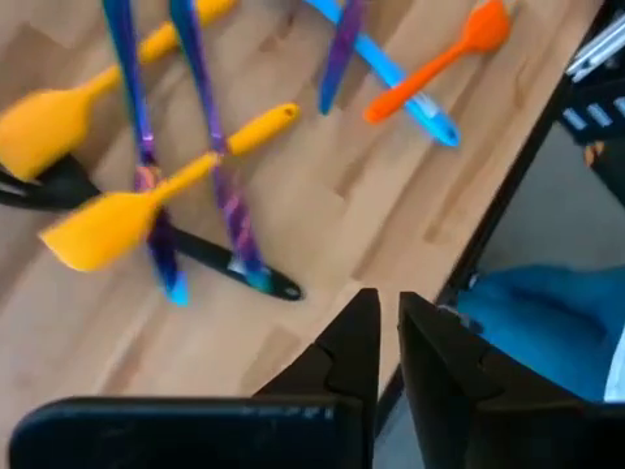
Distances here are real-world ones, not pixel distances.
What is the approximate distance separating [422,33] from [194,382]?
373 mm

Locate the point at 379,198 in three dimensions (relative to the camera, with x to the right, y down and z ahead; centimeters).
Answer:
(6.3, -3.3, 39.3)

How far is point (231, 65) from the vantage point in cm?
34.3

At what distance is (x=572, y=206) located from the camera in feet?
5.163

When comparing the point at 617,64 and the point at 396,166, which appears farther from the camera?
the point at 617,64

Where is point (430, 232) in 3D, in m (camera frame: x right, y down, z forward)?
(0.118, -0.002, 0.413)

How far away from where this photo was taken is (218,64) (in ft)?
1.114

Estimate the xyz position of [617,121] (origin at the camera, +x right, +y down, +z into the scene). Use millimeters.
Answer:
(455, -168, 590)

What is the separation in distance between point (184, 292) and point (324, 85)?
0.643ft

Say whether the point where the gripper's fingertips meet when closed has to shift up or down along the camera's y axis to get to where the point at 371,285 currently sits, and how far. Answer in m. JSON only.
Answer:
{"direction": "down", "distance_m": 0.029}

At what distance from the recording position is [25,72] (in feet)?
0.999

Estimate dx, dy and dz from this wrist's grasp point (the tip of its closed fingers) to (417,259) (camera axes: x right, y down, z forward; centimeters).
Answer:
(8.5, 0.5, 30.3)

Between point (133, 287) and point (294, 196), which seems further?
point (294, 196)

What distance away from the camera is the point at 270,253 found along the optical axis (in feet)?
1.206

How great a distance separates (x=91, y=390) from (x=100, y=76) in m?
0.235

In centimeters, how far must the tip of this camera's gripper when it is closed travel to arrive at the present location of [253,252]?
24.0

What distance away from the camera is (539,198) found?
1.516 meters

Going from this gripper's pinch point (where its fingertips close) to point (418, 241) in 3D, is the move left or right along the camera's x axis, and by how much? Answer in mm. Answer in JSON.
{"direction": "right", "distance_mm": 86}

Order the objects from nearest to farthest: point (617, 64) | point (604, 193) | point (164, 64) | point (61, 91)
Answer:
point (61, 91), point (164, 64), point (617, 64), point (604, 193)

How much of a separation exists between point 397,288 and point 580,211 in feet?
5.069

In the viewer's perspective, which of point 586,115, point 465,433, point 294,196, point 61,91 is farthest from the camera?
point 586,115

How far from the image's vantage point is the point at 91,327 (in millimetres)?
333

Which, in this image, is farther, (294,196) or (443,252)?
(443,252)

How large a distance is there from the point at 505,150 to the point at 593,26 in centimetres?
18.6

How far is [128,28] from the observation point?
1.009 ft

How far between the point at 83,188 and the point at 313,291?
19.6 centimetres

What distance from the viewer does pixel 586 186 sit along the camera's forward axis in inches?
62.60
